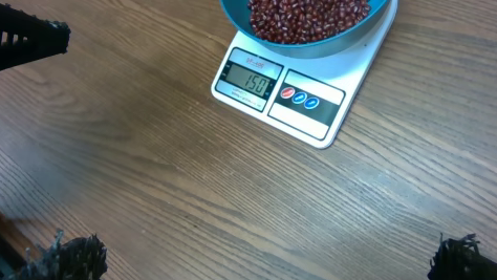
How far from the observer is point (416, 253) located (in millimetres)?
301

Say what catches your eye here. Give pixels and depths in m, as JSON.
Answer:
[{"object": "bowl", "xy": [237, 2], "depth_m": 0.336}]

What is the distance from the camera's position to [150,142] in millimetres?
428

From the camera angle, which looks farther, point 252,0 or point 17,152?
point 17,152

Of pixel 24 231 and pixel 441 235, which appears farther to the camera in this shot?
pixel 24 231

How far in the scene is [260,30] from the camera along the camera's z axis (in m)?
0.337

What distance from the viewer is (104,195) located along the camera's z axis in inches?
17.16

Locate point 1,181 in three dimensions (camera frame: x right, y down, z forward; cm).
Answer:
(-34.9, 5.8, 50.4)

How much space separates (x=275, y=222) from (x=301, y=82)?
0.488 feet

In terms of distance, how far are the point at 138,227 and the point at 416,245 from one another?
30.1 cm

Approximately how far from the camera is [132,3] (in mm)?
491

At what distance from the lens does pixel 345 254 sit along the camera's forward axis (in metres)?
0.323

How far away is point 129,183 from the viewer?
0.426 meters

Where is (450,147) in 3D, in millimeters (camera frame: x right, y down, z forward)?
(191, 7, 308)

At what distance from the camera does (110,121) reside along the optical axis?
0.458 metres

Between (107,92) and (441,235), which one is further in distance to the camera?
(107,92)

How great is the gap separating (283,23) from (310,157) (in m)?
0.138

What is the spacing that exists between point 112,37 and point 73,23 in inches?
3.42
